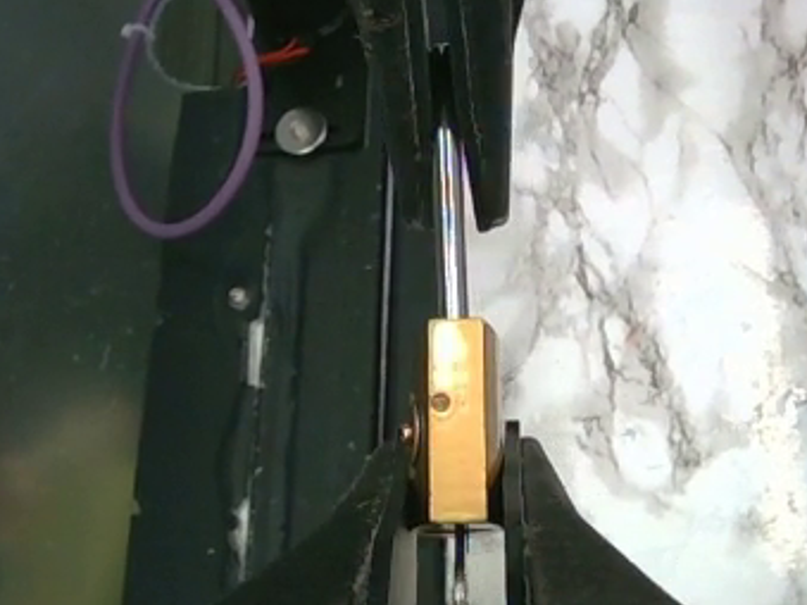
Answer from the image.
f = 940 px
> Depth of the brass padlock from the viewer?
~4.9 inches
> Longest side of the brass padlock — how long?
~1.1 inches
